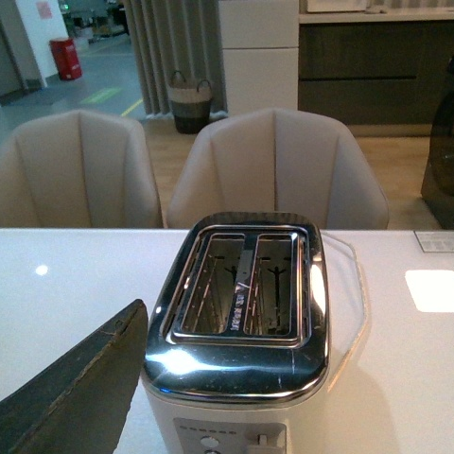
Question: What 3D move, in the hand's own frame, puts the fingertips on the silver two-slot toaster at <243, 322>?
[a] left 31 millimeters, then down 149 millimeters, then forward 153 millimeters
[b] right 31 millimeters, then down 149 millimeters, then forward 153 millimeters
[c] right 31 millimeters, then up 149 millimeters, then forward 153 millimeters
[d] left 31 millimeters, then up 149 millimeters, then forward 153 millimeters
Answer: [a]

